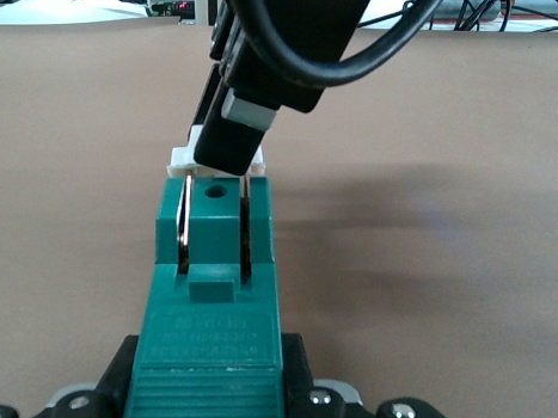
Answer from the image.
Prompt: The spot at pixel (92, 284) vs the spot at pixel (326, 395): is the first one farther from the camera? Return a boolean.
Response: True

Prompt: Which is closer to the camera if you compare the spot at pixel (155, 103) and the spot at pixel (300, 366)? Answer in a sentence.
Response: Weighing the spot at pixel (155, 103) against the spot at pixel (300, 366) for camera distance, the nearer is the spot at pixel (300, 366).

Prompt: Estimate how far from the lens the spot at pixel (262, 207) is. Answer in centimeters. Answer in a sentence.
Response: The camera depth at the spot at pixel (262, 207) is 16.2 cm.

Prompt: Tell which is farther away: the spot at pixel (320, 373) or the spot at pixel (341, 152). Answer in a sentence.
Response: For the spot at pixel (320, 373) versus the spot at pixel (341, 152), the deeper object is the spot at pixel (341, 152).

Prompt: need distance the spot at pixel (320, 373) to the spot at pixel (300, 366)
Answer in centimeters. Answer in a sentence.
Response: The real-world distance between the spot at pixel (320, 373) and the spot at pixel (300, 366) is approximately 2.7 cm.

Prompt: Not the pixel distance, the real one: how far is the spot at pixel (262, 207) from the spot at pixel (326, 395) in centimeters? Reply in plain English.
Response: Straight-line distance, the spot at pixel (262, 207) to the spot at pixel (326, 395): 6.6 cm.

